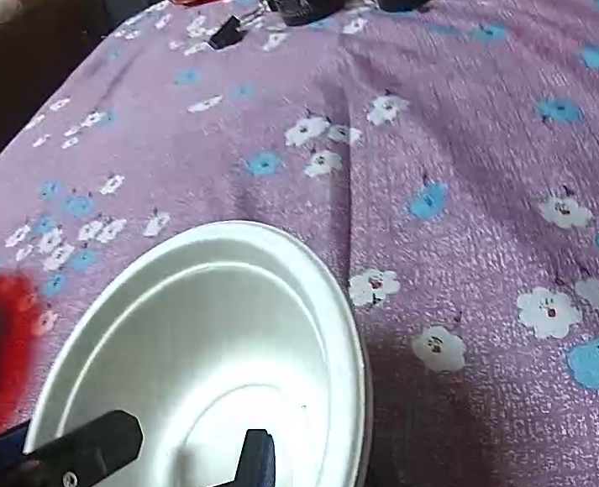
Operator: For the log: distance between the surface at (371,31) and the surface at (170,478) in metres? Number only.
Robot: 0.321
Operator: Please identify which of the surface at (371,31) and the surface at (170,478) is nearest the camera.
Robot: surface at (170,478)
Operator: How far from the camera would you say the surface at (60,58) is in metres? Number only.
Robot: 1.529
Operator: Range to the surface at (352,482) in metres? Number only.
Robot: 0.088
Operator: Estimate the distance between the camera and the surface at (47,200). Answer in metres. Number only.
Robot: 0.382
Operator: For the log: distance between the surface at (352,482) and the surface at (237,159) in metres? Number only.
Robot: 0.233
